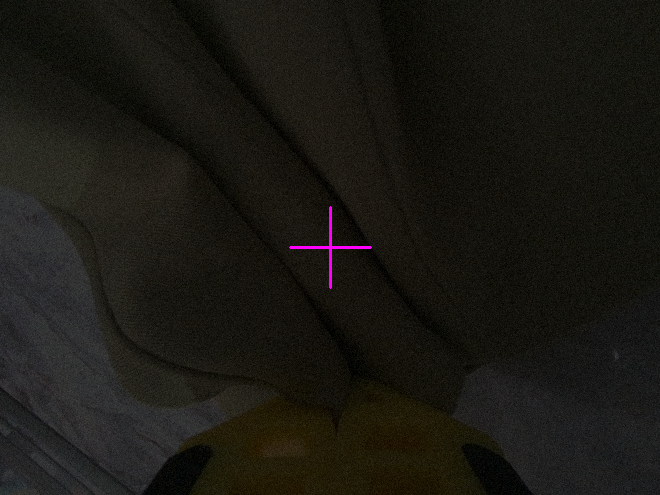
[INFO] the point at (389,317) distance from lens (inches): 3.2
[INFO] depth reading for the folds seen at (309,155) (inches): 3.2
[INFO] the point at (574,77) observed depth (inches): 2.7
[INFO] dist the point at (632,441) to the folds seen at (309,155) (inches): 3.7
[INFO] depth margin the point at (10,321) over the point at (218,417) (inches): 2.9
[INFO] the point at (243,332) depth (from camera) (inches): 2.8
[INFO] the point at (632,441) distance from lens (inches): 3.5
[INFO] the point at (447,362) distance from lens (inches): 3.4
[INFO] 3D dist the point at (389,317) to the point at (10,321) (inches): 10.1
